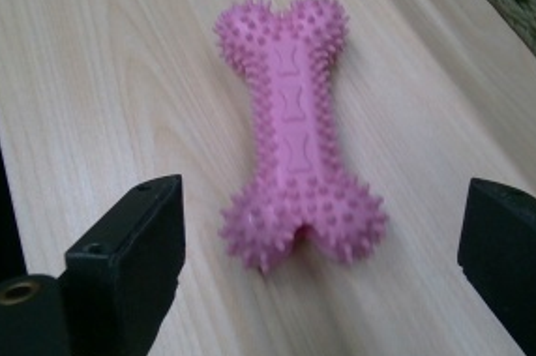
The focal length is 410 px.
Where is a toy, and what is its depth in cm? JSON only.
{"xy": [295, 122], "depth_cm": 15.2}
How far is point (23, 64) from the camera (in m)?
0.20
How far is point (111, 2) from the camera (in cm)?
21.5
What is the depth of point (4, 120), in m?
0.19
